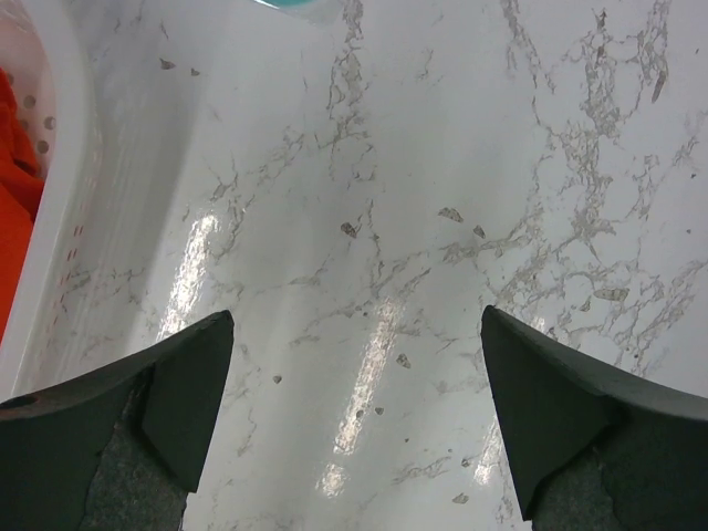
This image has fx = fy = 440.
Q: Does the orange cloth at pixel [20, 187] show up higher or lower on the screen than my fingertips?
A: higher
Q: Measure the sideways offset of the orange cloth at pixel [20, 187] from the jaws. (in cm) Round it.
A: 15 centimeters to the left
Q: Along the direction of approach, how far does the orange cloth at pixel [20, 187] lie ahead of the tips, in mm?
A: 66 millimeters
